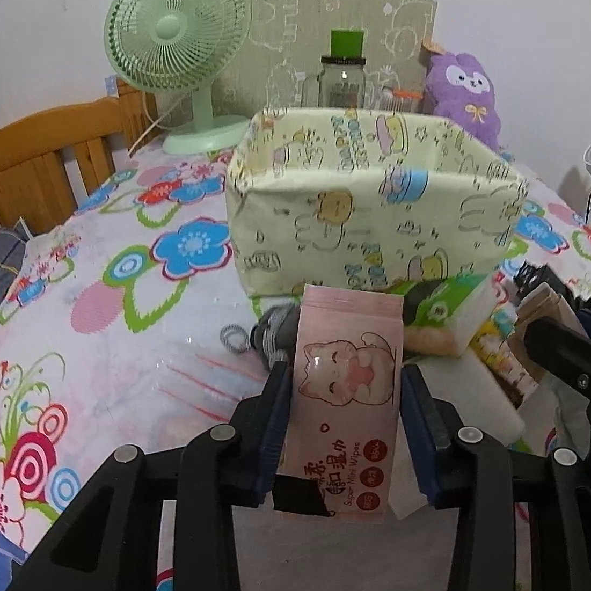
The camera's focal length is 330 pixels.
Checking the yellow cartoon-print fabric box at pixel (338,197) against the green lid at pixel (347,42), the one with less depth is the yellow cartoon-print fabric box.
The overall length of the cartoon cat at pixel (344,371) works out to 1.3 inches.
The yellow cartoon-print fabric box at pixel (338,197) and the purple plush at pixel (460,88) sit about 18.7 inches from each other.
